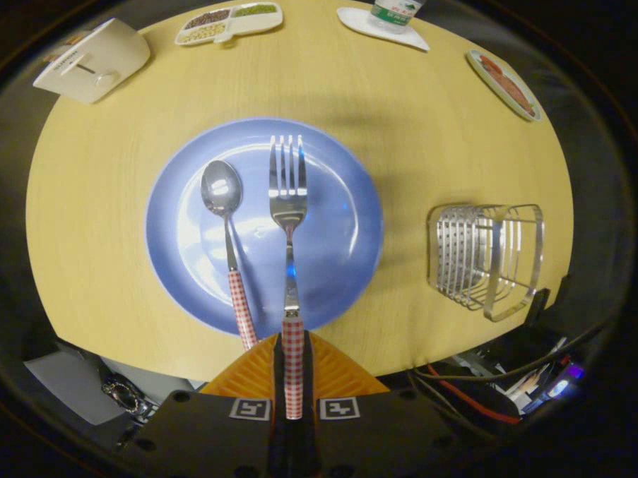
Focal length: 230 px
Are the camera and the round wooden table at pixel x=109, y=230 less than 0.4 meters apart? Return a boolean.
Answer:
True
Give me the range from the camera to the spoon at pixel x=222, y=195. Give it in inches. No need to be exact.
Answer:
In camera coordinates, the spoon at pixel x=222, y=195 has a depth of 7 inches.
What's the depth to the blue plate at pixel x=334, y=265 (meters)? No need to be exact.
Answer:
The blue plate at pixel x=334, y=265 sits 0.20 meters from the camera.
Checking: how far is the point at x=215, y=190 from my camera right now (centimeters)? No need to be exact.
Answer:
From where the picture was taken, the point at x=215, y=190 is about 18 centimeters away.
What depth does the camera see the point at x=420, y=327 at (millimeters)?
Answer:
The camera is separated from the point at x=420, y=327 by 233 millimeters.
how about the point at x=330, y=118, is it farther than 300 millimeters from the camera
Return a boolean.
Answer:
False
